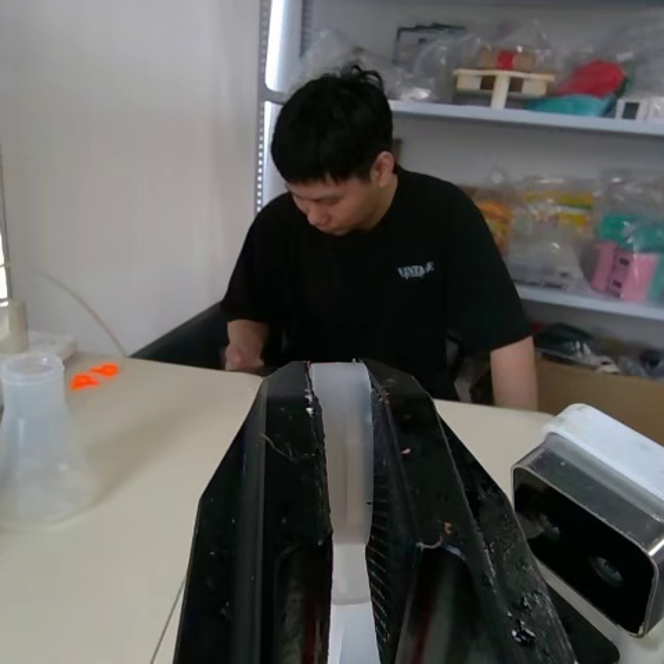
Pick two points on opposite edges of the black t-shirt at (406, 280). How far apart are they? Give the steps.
Actual size ≈ 50.8 cm
Opposite edges: (244, 247), (519, 303)
Size in pixels = √((519 - 244)² + (303 - 247)²) = 281 px
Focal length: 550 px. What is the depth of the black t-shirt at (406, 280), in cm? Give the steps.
Distance = focal length × actual size / size in pixels = 550 × 50.8 / 281 = 99.4 cm
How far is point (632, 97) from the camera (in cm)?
135.2
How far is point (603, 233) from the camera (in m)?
1.557
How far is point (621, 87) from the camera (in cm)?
139.8
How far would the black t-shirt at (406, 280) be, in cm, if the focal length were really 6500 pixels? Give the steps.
Distance = focal length × actual size / size in pixels = 6500 × 50.8 / 281 = 1175.1 cm
